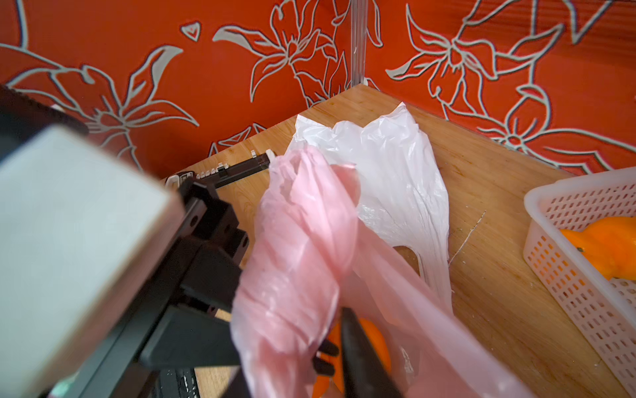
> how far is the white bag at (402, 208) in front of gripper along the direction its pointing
283 millimetres in the pointing direction.
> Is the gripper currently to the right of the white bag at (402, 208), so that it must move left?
No.
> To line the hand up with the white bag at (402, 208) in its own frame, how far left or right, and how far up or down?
Go 160 millimetres right and 110 millimetres down.
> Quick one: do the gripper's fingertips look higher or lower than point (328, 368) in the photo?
The gripper's fingertips are higher in the photo.
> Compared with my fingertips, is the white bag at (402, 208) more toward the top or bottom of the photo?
The white bag at (402, 208) is closer to the top edge than the fingertips.
